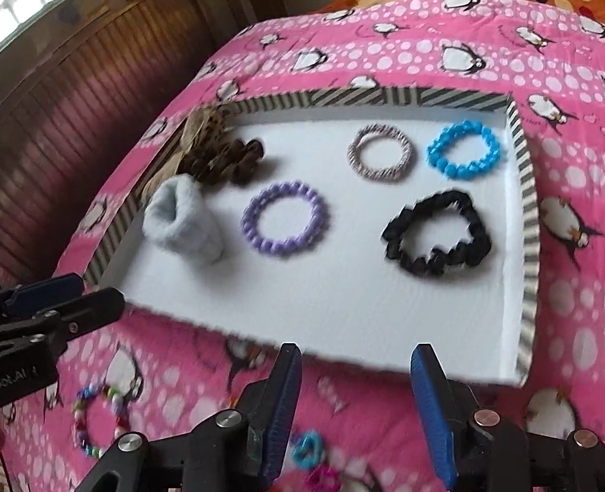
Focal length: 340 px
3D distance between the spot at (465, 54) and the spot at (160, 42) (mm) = 560
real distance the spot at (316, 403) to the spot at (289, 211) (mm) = 145
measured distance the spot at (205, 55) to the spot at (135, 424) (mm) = 725
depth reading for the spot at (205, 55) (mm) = 659
